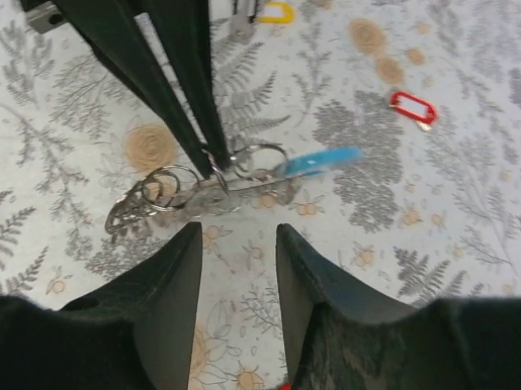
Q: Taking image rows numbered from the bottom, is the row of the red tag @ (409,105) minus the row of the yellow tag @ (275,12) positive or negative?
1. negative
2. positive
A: 1
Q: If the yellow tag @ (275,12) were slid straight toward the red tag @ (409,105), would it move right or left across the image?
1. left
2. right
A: 2
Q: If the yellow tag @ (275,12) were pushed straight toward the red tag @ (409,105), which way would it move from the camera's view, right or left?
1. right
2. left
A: 1
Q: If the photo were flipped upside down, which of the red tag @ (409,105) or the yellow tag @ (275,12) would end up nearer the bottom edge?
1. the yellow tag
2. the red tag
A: 1
